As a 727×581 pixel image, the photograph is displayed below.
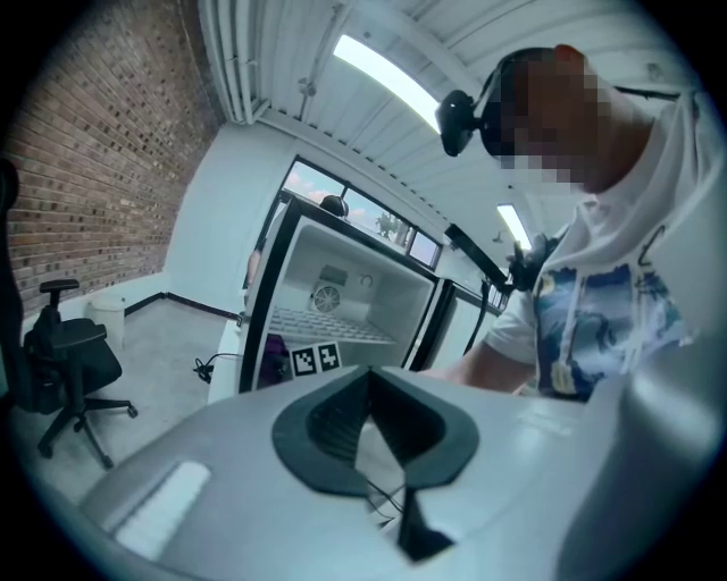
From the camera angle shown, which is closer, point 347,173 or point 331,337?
point 331,337

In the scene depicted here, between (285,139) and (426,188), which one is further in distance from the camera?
(426,188)

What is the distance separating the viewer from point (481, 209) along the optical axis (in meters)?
2.302

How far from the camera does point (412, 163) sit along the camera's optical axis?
1997mm

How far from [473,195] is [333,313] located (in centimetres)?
267.9

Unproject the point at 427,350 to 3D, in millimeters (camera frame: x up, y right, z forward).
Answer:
(-167, 155, 405)

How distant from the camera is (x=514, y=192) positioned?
5.249 feet

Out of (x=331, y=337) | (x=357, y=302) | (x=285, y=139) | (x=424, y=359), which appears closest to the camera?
(x=331, y=337)

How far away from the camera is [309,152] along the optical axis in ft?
6.658

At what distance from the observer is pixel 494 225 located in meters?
2.514

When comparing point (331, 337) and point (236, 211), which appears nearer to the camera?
point (331, 337)

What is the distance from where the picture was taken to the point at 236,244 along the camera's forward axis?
1.940 m

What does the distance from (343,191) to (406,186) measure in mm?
1045

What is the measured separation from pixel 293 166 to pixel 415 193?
2.013 m

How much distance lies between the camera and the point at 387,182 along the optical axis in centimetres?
249.9

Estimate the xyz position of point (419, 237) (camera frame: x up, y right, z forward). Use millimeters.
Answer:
(984, 1122, 3447)

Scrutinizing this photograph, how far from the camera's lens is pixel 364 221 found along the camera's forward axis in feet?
9.314

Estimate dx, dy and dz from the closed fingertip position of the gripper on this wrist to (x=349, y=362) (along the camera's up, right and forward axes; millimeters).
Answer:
(-233, -70, 480)

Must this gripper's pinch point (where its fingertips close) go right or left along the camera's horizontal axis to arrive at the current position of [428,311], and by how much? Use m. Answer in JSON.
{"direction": "right", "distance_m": 0.154}

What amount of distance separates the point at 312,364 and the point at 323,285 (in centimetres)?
22.6

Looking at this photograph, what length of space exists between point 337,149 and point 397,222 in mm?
1662

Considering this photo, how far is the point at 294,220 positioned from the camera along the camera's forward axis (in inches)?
8.53

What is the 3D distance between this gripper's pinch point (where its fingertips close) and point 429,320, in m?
0.342

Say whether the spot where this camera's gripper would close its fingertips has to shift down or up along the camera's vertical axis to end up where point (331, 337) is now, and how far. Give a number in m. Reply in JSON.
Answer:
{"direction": "down", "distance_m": 0.057}

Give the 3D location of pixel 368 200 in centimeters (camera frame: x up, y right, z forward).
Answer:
(145.3, 3.9, 277.5)

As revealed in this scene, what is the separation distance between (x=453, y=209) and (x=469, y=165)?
1149 mm

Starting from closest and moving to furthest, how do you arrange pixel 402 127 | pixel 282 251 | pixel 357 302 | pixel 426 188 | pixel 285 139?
pixel 282 251 → pixel 357 302 → pixel 402 127 → pixel 285 139 → pixel 426 188
